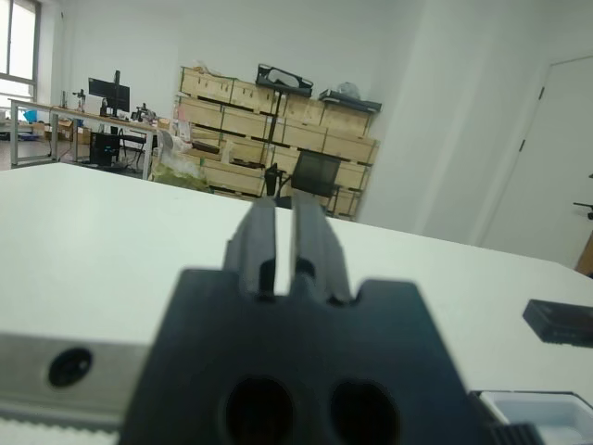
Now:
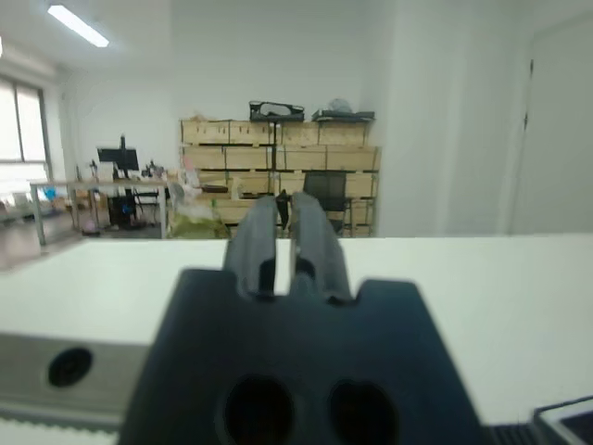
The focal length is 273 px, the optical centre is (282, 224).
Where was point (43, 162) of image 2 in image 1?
[28, 81]
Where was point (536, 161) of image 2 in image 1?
[521, 188]
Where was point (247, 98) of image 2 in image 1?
[258, 60]
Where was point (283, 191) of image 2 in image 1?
[274, 164]
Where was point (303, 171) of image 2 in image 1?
[298, 149]
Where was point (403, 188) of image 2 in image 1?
[391, 187]
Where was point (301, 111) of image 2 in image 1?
[310, 87]
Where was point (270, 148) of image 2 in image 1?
[270, 118]
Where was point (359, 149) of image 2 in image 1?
[359, 139]
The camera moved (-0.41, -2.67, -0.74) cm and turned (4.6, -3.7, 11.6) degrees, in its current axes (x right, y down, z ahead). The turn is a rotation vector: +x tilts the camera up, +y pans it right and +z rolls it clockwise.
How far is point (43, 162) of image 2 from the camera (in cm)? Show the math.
Match in image 1: (28, 81)
Lens distortion: too large to triangulate
Estimated depth ≈ 431.5 cm
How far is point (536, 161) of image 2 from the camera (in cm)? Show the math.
Match in image 1: (521, 188)
Lens distortion: small
Without the rotation = (521, 188) rotated by (-4.6, 3.7, -11.6) degrees = (539, 157)
Disparity in y = 157 - 161 = -4 px, too small to triangulate
Estimated depth ≈ 206.9 cm
